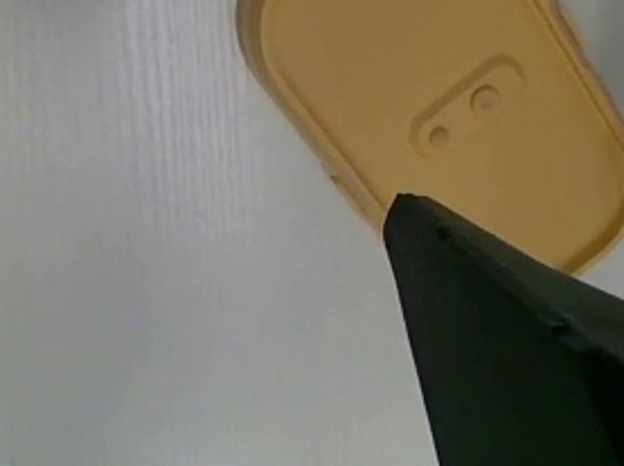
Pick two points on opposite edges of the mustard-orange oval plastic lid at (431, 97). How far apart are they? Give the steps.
True size ≈ 9.9 cm
Edges: (331, 172), (555, 6)
Apparent size = √((555 − 331)² + (172 − 6)²) = 279 px
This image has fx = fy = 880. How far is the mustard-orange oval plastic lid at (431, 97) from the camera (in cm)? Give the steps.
Distance from the camera = focal length × true size / apparent size = 880 × 9.9 / 279 = 31.2 cm
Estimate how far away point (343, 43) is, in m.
0.30
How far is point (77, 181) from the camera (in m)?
0.31
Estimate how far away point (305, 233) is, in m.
0.33
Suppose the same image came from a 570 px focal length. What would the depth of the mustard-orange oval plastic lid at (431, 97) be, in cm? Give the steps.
Distance from the camera = focal length × true size / apparent size = 570 × 9.9 / 279 = 20.2 cm
